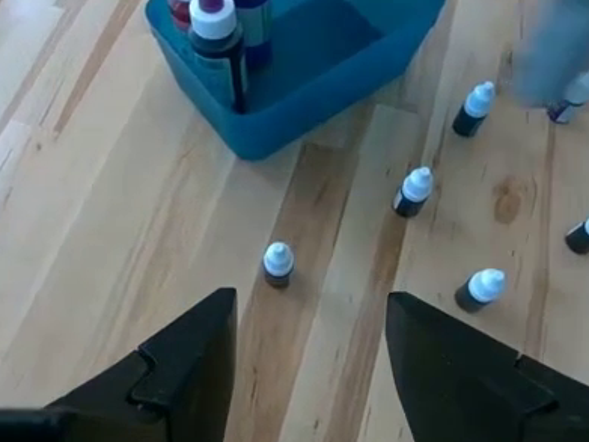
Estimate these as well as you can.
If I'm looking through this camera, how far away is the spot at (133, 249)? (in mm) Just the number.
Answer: 326
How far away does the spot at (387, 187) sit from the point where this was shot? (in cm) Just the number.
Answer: 35.4
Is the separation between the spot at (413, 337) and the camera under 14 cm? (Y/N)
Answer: Y
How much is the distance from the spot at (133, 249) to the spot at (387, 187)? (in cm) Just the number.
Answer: 18.3
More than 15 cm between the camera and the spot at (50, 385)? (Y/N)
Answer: Y
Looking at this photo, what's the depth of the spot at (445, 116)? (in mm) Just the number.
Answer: 382
